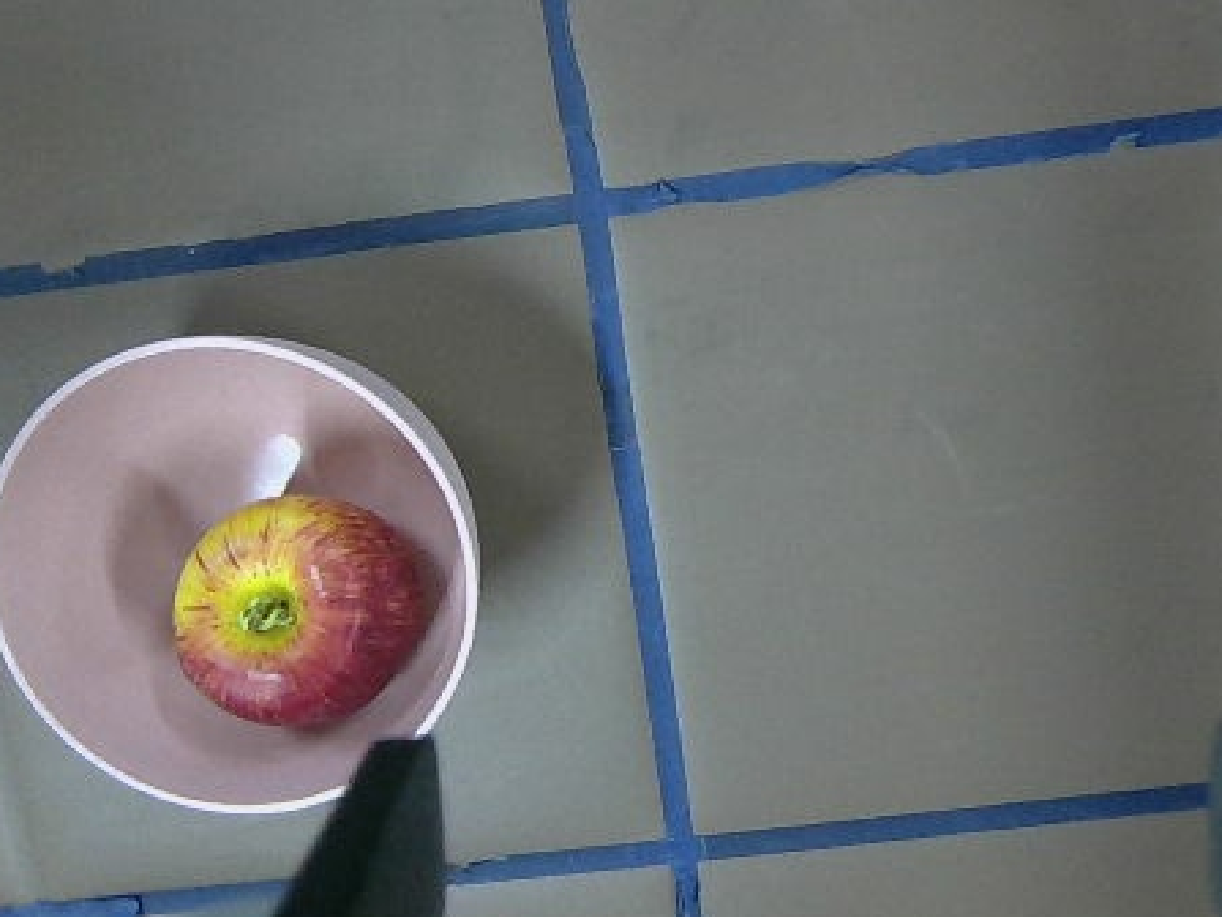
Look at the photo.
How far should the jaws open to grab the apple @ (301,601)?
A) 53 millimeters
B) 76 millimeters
B) 76 millimeters
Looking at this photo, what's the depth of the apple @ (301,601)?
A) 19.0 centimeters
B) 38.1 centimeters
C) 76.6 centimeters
B) 38.1 centimeters
